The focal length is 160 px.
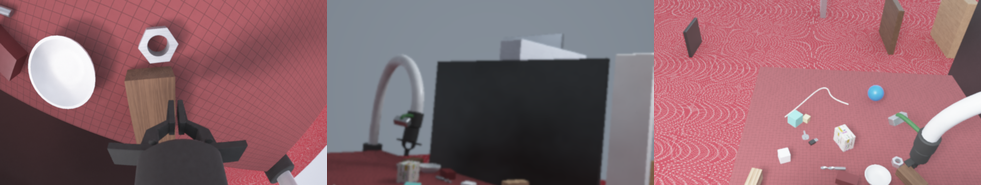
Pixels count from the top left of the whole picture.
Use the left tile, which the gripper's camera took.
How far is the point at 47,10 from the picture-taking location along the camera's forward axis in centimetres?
12.6

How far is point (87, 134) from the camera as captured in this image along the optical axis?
1.714ft

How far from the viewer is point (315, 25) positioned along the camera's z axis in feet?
0.52

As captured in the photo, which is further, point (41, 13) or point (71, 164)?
point (71, 164)

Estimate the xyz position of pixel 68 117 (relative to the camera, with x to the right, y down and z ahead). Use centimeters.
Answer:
(-12.8, 3.4, 19.3)

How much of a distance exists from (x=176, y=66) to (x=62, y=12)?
0.451ft

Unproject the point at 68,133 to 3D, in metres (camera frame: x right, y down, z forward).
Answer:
(-0.322, 0.141, 0.479)

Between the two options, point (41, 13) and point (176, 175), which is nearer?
point (176, 175)

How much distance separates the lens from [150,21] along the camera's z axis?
5.84 inches

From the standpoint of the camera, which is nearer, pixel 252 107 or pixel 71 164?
pixel 252 107

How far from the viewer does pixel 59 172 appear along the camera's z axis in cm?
35.4

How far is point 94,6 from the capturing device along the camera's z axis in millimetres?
133

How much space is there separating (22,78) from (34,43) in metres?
0.06

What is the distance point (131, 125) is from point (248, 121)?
178 millimetres

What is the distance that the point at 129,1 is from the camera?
13.6 centimetres

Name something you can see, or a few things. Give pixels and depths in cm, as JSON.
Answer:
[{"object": "bowl", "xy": [62, 72], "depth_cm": 15.8}, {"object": "nut", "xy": [161, 54], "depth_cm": 15.4}, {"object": "block", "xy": [149, 97], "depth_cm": 15.8}]

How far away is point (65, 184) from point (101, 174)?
11.8 centimetres

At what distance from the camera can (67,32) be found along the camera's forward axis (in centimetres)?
14.2
